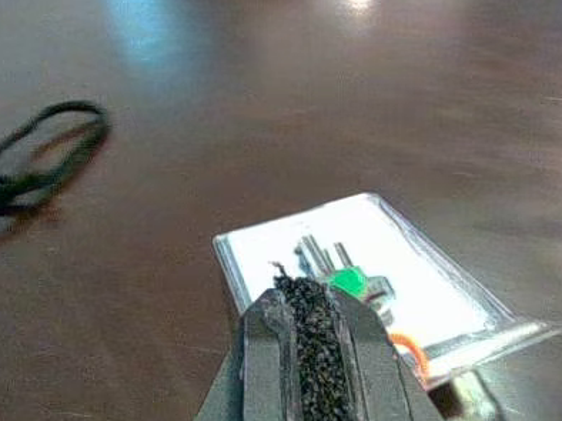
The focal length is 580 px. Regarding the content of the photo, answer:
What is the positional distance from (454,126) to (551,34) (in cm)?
8.9

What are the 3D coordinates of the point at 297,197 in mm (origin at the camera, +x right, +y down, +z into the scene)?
(5, -4, 198)

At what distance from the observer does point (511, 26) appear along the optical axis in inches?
11.15

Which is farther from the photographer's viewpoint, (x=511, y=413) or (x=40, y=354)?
(x=40, y=354)

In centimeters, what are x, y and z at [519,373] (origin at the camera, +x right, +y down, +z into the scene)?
(5.5, 3.7, 13.5)

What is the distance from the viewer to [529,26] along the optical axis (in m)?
0.281

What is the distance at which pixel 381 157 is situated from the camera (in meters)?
0.211

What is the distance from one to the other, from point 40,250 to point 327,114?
0.401ft

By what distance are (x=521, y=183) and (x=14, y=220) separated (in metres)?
0.174

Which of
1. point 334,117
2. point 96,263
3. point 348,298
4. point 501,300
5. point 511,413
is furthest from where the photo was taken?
point 334,117

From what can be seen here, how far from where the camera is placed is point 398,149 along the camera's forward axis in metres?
0.214

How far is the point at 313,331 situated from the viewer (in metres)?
0.088

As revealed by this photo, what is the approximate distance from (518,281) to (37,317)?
0.136 metres

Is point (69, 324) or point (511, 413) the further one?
point (69, 324)

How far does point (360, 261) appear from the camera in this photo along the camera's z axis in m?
0.158

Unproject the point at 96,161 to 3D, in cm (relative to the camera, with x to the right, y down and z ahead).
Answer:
(-7.4, -1.9, 22.9)

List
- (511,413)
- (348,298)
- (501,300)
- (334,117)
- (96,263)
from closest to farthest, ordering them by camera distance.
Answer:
(348,298) → (511,413) → (501,300) → (96,263) → (334,117)

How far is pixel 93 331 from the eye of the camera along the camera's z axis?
16.0cm

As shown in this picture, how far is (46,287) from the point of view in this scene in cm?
17.6

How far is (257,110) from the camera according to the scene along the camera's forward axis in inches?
9.78

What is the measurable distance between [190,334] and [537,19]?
0.232 m

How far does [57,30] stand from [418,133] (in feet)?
0.813

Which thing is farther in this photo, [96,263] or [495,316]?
[96,263]
